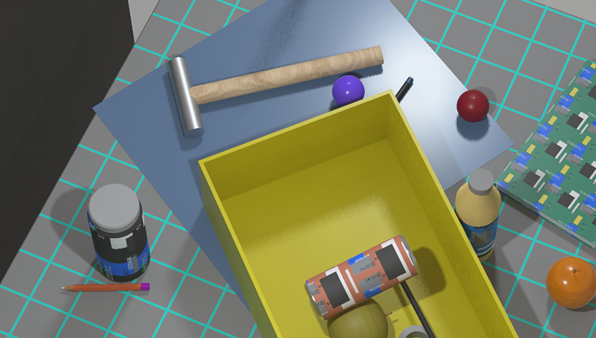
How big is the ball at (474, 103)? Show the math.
Physical size ≈ 4.2 cm
Edge pixels: (461, 117), (484, 94)
Size in the image = √((484 − 461)² + (117 − 94)²) = 33 px
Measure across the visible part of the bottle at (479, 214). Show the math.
Physical size ≈ 5.4 cm
Edge pixels: (454, 211), (498, 217)
Size in the image = √((498 − 454)² + (217 − 211)²) = 44 px
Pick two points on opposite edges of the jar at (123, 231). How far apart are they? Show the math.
Physical size ≈ 6.5 cm
Edge pixels: (92, 237), (145, 227)
Size in the image = √((145 − 92)² + (237 − 227)²) = 54 px
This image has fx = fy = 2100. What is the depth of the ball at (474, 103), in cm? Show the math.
Depth = focal length × physical size / size in the image = 2100 × 4.2 / 33 = 267.3 cm
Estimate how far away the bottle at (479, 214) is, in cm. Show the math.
Depth = focal length × physical size / size in the image = 2100 × 5.4 / 44 = 257.7 cm
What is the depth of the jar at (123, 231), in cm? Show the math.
Depth = focal length × physical size / size in the image = 2100 × 6.5 / 54 = 252.8 cm
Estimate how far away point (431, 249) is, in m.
2.649
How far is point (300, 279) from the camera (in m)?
2.632
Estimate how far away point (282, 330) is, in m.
2.599
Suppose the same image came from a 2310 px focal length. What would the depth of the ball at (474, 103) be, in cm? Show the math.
Depth = focal length × physical size / size in the image = 2310 × 4.2 / 33 = 294.0 cm
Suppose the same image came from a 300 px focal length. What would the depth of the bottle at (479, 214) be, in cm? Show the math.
Depth = focal length × physical size / size in the image = 300 × 5.4 / 44 = 36.8 cm
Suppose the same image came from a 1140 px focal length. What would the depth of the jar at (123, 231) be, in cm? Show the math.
Depth = focal length × physical size / size in the image = 1140 × 6.5 / 54 = 137.2 cm
